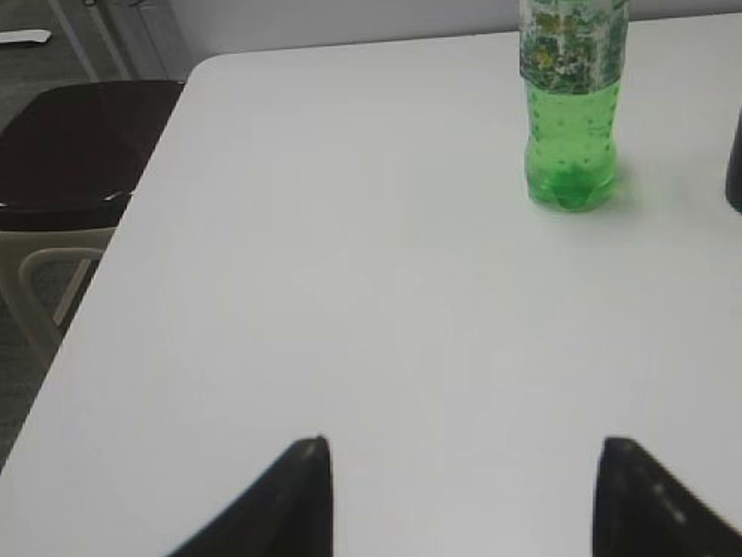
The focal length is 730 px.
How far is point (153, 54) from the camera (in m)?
1.185
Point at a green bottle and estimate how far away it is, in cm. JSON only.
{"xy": [574, 6], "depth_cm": 35.5}
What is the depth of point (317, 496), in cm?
10.5
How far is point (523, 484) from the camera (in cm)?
33.3
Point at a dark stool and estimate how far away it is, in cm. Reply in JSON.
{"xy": [53, 184], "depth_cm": 73.3}
